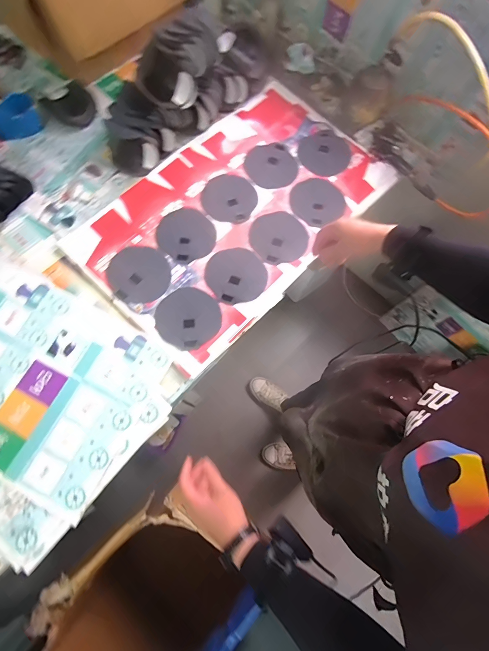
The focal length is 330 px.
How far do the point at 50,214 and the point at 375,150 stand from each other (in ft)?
3.02

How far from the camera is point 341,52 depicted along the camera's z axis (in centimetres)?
104.3

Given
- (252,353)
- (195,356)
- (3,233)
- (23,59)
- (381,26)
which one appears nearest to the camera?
(195,356)

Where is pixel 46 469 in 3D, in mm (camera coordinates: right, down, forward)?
(-407, 296, 677)

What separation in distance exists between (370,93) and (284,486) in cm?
186.5

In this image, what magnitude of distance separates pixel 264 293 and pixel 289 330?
51.44 inches

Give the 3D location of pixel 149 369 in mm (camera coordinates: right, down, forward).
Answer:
(-212, 97, 735)

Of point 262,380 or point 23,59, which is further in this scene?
point 262,380

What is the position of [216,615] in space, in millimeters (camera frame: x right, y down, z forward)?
(-99, 1009, 1147)

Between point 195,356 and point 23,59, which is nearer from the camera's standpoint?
point 195,356

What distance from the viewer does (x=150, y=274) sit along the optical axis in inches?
31.61

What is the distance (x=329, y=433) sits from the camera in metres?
0.53

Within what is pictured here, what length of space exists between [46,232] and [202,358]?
512 millimetres

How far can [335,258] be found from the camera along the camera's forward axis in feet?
2.08

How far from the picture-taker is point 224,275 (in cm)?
81.6

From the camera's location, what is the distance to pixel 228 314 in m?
0.78

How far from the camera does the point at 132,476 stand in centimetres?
162.9

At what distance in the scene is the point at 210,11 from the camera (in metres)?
1.12

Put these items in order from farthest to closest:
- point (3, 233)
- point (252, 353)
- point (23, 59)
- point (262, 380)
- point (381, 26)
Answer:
1. point (252, 353)
2. point (262, 380)
3. point (23, 59)
4. point (381, 26)
5. point (3, 233)

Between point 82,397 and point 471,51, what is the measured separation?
41.74 inches

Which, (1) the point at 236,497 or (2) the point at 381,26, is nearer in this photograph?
(1) the point at 236,497

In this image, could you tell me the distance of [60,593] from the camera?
762mm

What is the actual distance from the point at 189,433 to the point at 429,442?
72.23 inches
